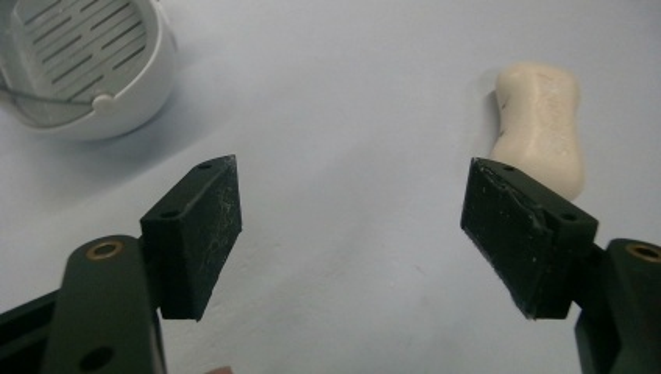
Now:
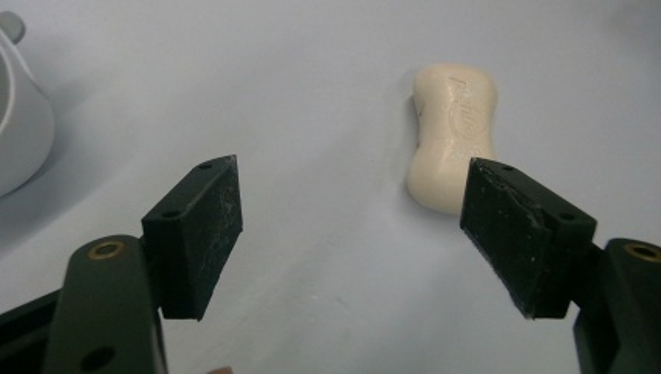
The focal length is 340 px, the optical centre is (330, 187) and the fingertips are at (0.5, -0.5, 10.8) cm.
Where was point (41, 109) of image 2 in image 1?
[170, 62]
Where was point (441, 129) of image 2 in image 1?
[528, 119]
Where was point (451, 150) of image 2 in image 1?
[538, 138]
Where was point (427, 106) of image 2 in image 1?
[513, 98]
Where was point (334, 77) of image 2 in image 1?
[419, 67]
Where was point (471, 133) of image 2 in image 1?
[558, 124]
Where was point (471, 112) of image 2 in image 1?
[557, 106]
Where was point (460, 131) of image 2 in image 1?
[547, 122]
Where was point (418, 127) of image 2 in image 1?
[500, 118]
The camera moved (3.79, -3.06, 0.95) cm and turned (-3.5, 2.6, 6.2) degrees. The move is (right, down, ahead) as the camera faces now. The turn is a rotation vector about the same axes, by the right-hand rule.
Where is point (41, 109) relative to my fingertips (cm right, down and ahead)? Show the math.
Same point in image 1: (170, 62)
Lens distortion: small
Corrected for the turn = (170, 62) rotated by (3.5, -2.6, -6.2) degrees = (132, 54)
Shift in x = 132 - 41 = 91 px
Pixels from centre = 132 - 330 = -198 px
Depth = (focal length * move right - pixels from centre * move ahead) / shift = (340 * 3.79 - (-198) * 0.95) / 91 = (1288.6 - (-188.1)) / 91 = 1476.7 / 91 = 16.2 cm
Right of the camera ~ -14.0 cm
Down from the camera ~ -3.8 cm
Offset = (right, down, depth) - fingertips = (-14.0, -3.8, 16.2) - (0.5, -0.5, 10.8) = (-14.5, -3.3, 5.4) cm
Is that point where the fingertips would close? no
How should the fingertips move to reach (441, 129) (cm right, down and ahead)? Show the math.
Same point in image 1: (528, 119)
Lens distortion: small
Corrected for the turn = (528, 119) rotated by (3.5, -2.6, -6.2) degrees = (501, 79)
Shift in x = 501 - 441 = 60 px
Pixels from centre = 501 - 330 = 171 px
Depth = (focal length * move right - pixels from centre * move ahead) / shift = (340 * 3.79 - 171 * 0.95) / 60 = (1288.6 - 162.45) / 60 = 1126.15 / 60 = 18.8 cm
Right of the camera = (x - centre x) * depth / focal length = (441 - 330) * 18.8 / 340 = 6.1 cm
Down from the camera = (y - centre y) * depth / focal length = (129 - 187) * 18.8 / 340 = -3.2 cm
Offset = (right, down, depth) - fingertips = (6.1, -3.2, 18.8) - (0.5, -0.5, 10.8) = (5.6, -2.7, 8.0) cm
Is that point where the fingertips would close? no
